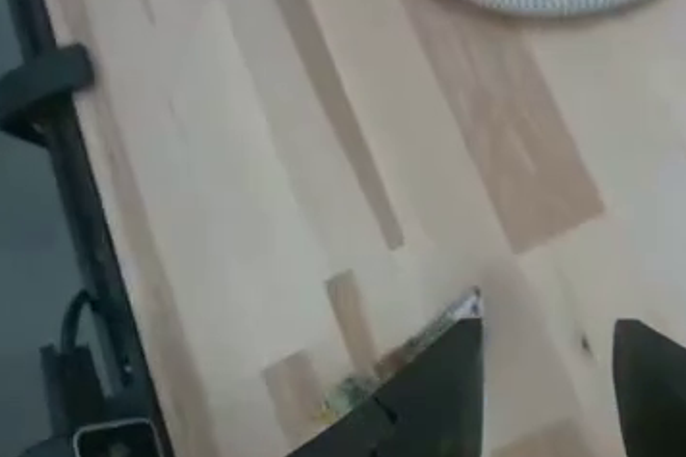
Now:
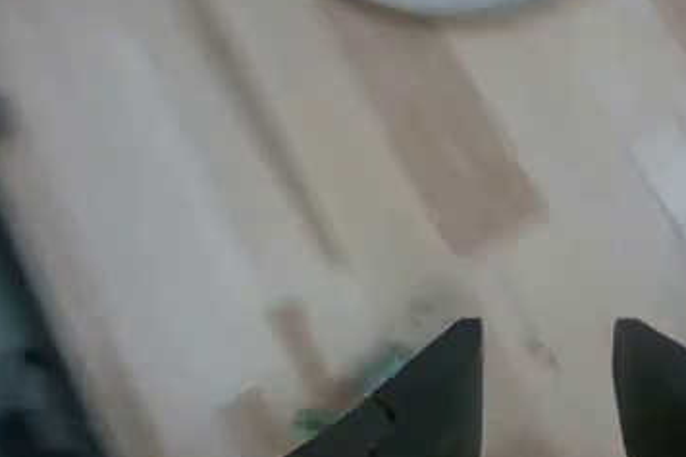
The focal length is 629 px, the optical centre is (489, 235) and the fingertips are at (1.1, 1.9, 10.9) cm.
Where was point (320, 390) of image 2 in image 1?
[367, 360]
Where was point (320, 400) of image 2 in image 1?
[366, 369]
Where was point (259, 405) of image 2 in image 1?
[306, 369]
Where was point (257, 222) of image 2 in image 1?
[322, 195]
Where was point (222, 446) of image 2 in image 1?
[266, 406]
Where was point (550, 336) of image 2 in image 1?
[594, 332]
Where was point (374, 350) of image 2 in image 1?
[425, 327]
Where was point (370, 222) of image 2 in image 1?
[433, 205]
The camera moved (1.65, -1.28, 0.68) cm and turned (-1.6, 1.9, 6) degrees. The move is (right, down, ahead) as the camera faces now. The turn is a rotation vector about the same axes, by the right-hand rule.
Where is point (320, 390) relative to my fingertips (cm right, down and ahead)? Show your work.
Match in image 1: (367, 360)
Lens distortion: small
With the camera's turn undone = (367, 360) rotated by (1.6, -1.9, -6) degrees = (359, 356)
Disparity in x = 359 - 320 = 39 px
Pixels from centre = 359 - 489 = -130 px
Depth = (focal length * move right - pixels from centre * move ahead) / disparity = (629 * 1.65 - (-130) * 0.68) / 39 = (1037.85 - (-88.4)) / 39 = 1126.25 / 39 = 28.9 cm
Right of the camera = (x - centre x) * depth / focal length = (320 - 489) * 28.9 / 629 = -7.8 cm
Down from the camera = (y - centre y) * depth / focal length = (390 - 235) * 28.9 / 629 = 7.1 cm
Offset = (right, down, depth) - fingertips = (-7.8, 7.1, 28.9) - (1.1, 1.9, 10.9) = (-8.9, 5.2, 18.0) cm
Between the fingers? no
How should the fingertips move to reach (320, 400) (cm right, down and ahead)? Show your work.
Match in image 1: (366, 369)
Lens distortion: small
With the camera's turn undone = (366, 369) rotated by (1.6, -1.9, -6) degrees = (359, 365)
Disparity in x = 359 - 320 = 39 px
Pixels from centre = 359 - 489 = -130 px
Depth = (focal length * move right - pixels from centre * move ahead) / disparity = (629 * 1.65 - (-130) * 0.68) / 39 = (1037.85 - (-88.4)) / 39 = 1126.25 / 39 = 28.9 cm
Right of the camera = (x - centre x) * depth / focal length = (320 - 489) * 28.9 / 629 = -7.8 cm
Down from the camera = (y - centre y) * depth / focal length = (400 - 235) * 28.9 / 629 = 7.6 cm
Offset = (right, down, depth) - fingertips = (-7.8, 7.6, 28.9) - (1.1, 1.9, 10.9) = (-8.9, 5.7, 18.0) cm
Between the fingers? no
